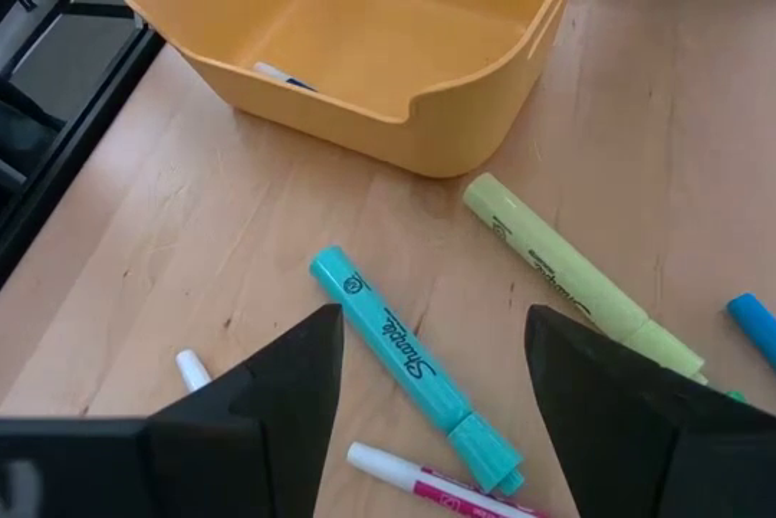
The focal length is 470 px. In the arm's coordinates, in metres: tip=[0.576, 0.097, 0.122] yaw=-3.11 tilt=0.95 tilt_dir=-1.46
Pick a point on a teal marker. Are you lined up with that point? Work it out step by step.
Teal marker: at (417, 366)
Where the gripper would land, going straight down: (440, 426)
Gap right in the picture ≈ -0.007 m
Gap up in the picture ≈ 0.022 m
Picture right, in the arm's axes = (cos(yaw), sin(yaw)) = (cos(-3.11), sin(-3.11)) = (-1.000, -0.032)
Picture up, in the arm's axes = (-sin(yaw), cos(yaw)) = (0.032, -1.000)
Move = gap right × picture right + gap up × picture up = -0.007 × (-1.000, -0.032) + 0.022 × (0.032, -1.000) = (0.008, -0.022) m
New position = tip + move = (0.576, 0.097) + (0.008, -0.022) = (0.584, 0.075) m
Distance to move = √(0.008² + (-0.022)²) = 0.023 m
Lined up (within 0.02 m)? 0.023 ≥ 0.02, so no
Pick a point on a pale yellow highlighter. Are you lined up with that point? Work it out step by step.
Pale yellow highlighter: at (582, 281)
Where the gripper would land, going straight down: (440, 426)
Gap right in the picture ≈ 0.062 m
Gap up in the picture ≈ 0.053 m
Picture right, in the arm's axes = (cos(yaw), sin(yaw)) = (cos(-3.11), sin(-3.11)) = (-1.000, -0.032)
Picture up, in the arm's axes = (-sin(yaw), cos(yaw)) = (0.032, -1.000)
Move = gap right × picture right + gap up × picture up = 0.062 × (-1.000, -0.032) + 0.053 × (0.032, -1.000) = (-0.060, -0.055) m
New position = tip + move = (0.576, 0.097) + (-0.060, -0.055) = (0.516, 0.042) m
Distance to move = √((-0.060)² + (-0.055)²) = 0.081 m
Lined up (within 0.02 m)? 0.081 ≥ 0.02, so no
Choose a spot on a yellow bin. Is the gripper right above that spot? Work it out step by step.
Yellow bin: at (361, 72)
Where the gripper would land, going straight down: (440, 426)
Gap right in the picture ≈ -0.034 m
Gap up in the picture ≈ 0.202 m
Picture right, in the arm's axes = (cos(yaw), sin(yaw)) = (cos(-3.11), sin(-3.11)) = (-1.000, -0.032)
Picture up, in the arm's axes = (-sin(yaw), cos(yaw)) = (0.032, -1.000)
Move = gap right × picture right + gap up × picture up = -0.034 × (-1.000, -0.032) + 0.202 × (0.032, -1.000) = (0.040, -0.201) m
New position = tip + move = (0.576, 0.097) + (0.040, -0.201) = (0.616, -0.104) m
Distance to move = √(0.040² + (-0.201)²) = 0.205 m
Lined up (within 0.02 m)? 0.205 ≥ 0.02, so no
